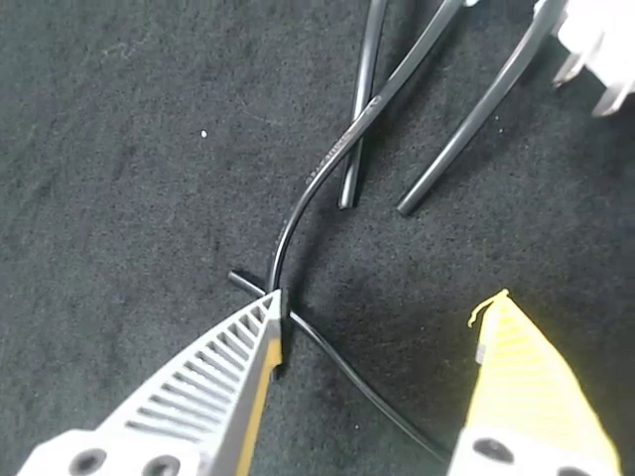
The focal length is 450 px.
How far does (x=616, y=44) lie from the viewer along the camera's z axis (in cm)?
10.6

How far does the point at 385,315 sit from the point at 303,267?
0.030 metres

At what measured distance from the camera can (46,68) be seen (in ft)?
0.580

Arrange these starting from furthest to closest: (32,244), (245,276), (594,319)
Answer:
(32,244) > (245,276) > (594,319)

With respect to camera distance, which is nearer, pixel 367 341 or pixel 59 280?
pixel 367 341

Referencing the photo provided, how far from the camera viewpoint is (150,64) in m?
0.165

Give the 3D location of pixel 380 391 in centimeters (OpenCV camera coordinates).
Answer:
(2.2, 4.7, 13.5)

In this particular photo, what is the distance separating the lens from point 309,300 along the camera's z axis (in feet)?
0.468

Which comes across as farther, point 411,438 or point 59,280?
point 59,280

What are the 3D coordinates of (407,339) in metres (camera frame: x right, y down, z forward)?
(0.030, 0.032, 0.134)

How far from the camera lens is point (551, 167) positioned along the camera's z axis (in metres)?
0.129

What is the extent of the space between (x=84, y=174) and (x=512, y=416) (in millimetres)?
157

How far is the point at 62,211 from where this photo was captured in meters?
0.169

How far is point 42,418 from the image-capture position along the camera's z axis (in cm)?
16.3

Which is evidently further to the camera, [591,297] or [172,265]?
[172,265]

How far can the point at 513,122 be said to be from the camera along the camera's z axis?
0.434 feet

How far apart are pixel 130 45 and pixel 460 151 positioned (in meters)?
0.125

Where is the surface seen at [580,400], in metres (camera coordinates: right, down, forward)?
(0.055, 0.034, 0.091)

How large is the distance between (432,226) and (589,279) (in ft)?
0.144

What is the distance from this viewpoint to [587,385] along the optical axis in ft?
0.401

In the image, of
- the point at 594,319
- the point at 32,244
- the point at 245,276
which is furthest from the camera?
the point at 32,244

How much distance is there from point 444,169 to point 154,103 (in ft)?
0.341

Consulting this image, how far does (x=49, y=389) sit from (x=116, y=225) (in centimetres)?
6.4
